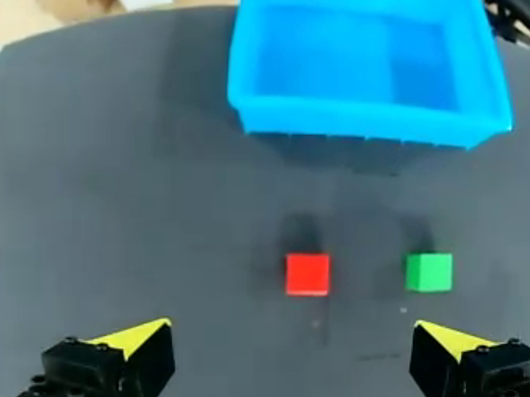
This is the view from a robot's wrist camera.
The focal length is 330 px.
the red cube at (307, 271) grip opening:
0.03 m
